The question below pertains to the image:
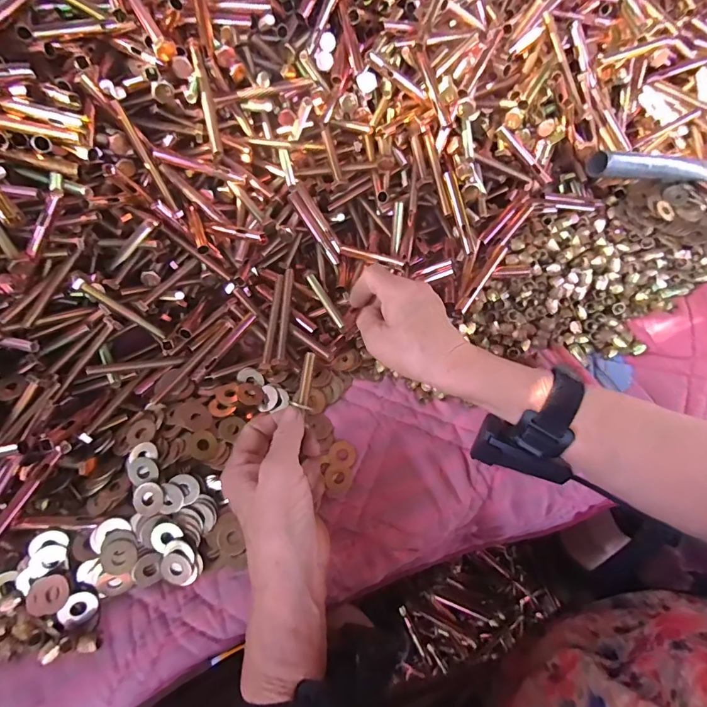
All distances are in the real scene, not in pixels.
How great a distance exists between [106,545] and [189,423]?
104 millimetres

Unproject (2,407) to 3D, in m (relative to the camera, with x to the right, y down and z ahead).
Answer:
(-0.305, 0.047, 0.362)

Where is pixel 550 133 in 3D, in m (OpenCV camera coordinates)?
(0.211, -0.236, 0.448)

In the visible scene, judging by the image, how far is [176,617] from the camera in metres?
0.309

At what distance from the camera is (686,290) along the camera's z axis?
433mm

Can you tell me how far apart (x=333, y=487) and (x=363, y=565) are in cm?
6.5

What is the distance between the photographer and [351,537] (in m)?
0.340

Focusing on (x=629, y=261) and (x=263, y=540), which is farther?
(x=629, y=261)

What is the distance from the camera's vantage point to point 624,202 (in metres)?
0.486

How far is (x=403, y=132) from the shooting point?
43.7cm

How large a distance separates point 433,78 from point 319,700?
0.515 metres

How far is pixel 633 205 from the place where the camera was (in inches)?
18.72

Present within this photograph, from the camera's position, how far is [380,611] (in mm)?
665

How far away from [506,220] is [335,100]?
0.209m

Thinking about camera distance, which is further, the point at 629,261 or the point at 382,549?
the point at 629,261

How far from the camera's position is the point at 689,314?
1.359ft

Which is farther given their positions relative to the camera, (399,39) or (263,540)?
(399,39)

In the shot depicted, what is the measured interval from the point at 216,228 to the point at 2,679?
15.20 inches

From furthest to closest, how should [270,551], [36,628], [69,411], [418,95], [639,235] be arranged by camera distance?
[639,235]
[418,95]
[69,411]
[36,628]
[270,551]

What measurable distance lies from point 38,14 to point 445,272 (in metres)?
0.425

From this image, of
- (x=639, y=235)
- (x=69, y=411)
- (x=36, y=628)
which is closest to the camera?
(x=36, y=628)

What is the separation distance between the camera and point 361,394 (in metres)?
0.405

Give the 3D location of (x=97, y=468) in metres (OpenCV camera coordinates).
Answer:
(-0.212, 0.095, 0.346)
